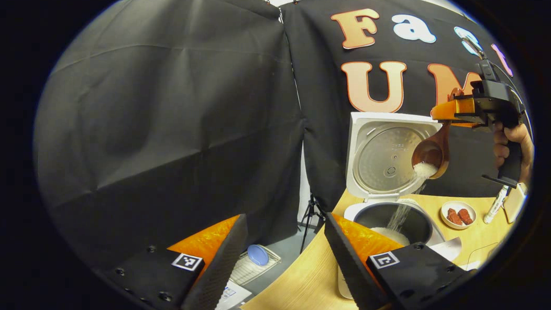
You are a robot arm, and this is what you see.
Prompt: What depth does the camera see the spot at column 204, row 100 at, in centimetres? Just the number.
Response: 47.1

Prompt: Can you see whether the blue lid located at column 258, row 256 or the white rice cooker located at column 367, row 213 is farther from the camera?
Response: blue lid

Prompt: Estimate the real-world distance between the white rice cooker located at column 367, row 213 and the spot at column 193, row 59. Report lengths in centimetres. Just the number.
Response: 73.5

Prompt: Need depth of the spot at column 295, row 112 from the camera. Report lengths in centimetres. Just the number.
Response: 97.2

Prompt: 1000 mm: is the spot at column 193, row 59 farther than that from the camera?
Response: no

